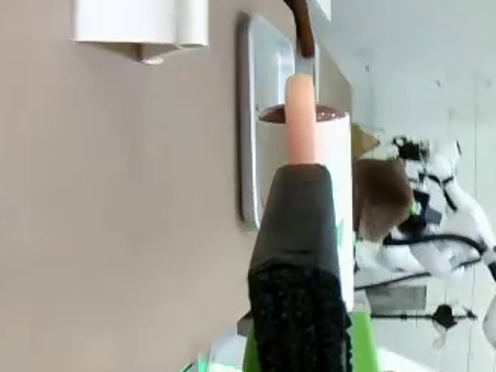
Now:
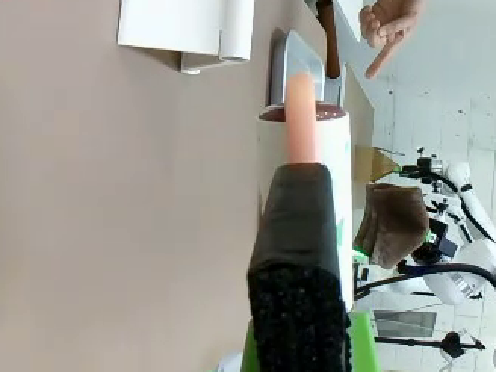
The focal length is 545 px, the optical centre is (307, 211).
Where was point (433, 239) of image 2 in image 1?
[417, 210]
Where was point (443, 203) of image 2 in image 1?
[424, 172]
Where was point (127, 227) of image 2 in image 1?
[97, 221]
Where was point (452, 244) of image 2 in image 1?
[437, 213]
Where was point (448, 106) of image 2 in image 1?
[425, 78]
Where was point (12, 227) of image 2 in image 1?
out of view
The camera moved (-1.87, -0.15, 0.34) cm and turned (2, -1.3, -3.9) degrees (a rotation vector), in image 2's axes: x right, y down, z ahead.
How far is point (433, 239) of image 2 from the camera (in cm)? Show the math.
Same point in image 1: (417, 210)
Lens distortion: small
Without the rotation = (417, 210) rotated by (-2, 1.3, 3.9) degrees = (429, 237)
Parallax in x = 429 − 433 = -4 px, too small to triangulate
Depth by eye ≈ 112.1 cm
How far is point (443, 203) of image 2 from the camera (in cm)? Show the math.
Same point in image 1: (424, 172)
Lens distortion: small
Without the rotation = (424, 172) rotated by (-2, 1.3, 3.9) degrees = (439, 199)
Parallax in x = 439 − 443 = -4 px, too small to triangulate
Depth by eye ≈ 116.0 cm
